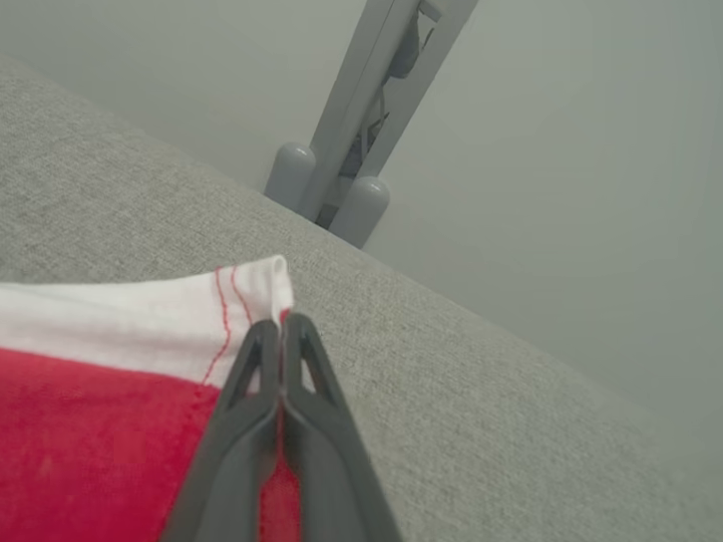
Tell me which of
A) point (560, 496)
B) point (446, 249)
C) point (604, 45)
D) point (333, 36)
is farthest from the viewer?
point (446, 249)

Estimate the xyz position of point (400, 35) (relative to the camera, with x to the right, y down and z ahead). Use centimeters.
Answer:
(2.8, -18.1, 39.3)

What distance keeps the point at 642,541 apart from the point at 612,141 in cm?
32.7

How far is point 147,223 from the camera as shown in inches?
5.45

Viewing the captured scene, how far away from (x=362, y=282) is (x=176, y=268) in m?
0.060

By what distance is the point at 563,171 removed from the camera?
41.8 cm

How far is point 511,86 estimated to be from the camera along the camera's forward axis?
1.294ft

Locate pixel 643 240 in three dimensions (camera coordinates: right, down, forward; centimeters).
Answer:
(21.7, -2.3, 42.6)

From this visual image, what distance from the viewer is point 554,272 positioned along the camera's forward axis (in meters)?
0.467

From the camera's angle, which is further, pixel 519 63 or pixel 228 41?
pixel 228 41

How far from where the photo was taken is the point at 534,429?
145mm

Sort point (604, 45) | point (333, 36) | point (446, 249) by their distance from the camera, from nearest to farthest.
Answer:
point (604, 45) < point (333, 36) < point (446, 249)

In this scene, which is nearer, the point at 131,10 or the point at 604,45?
the point at 604,45

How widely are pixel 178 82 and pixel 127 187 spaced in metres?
0.366

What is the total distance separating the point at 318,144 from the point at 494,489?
1.268ft

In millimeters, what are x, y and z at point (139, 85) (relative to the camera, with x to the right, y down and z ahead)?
(-217, -184, 459)

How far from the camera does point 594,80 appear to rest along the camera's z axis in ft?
1.232

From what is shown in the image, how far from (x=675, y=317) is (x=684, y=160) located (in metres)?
0.139

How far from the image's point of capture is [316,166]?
1.555 feet

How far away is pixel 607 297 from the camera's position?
0.464 metres

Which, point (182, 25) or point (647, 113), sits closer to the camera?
point (647, 113)

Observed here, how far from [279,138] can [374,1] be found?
0.146m

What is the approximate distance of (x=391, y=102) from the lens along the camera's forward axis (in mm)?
426
